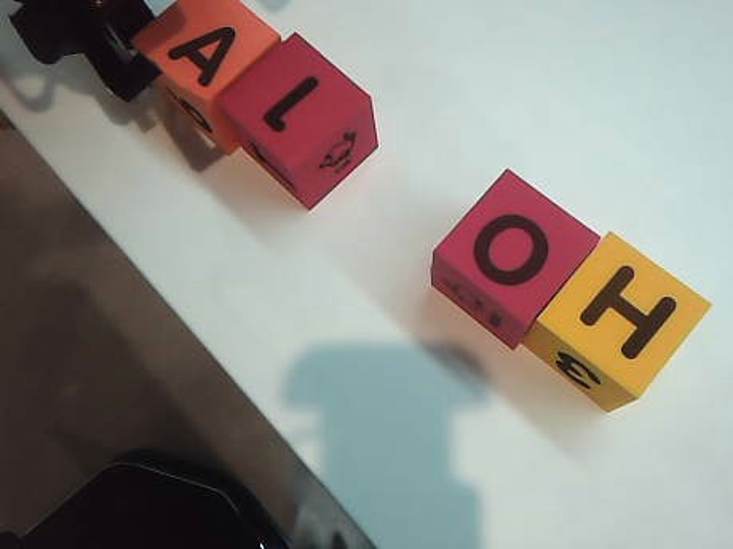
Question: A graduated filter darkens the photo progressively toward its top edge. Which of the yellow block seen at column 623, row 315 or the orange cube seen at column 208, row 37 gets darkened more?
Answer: the orange cube

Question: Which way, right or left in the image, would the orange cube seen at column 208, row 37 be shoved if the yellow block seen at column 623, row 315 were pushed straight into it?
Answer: left

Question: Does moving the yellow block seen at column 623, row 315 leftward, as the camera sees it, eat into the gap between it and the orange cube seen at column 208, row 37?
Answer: yes

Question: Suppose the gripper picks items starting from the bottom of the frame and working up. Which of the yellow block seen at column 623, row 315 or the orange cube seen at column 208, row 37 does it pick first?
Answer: the yellow block

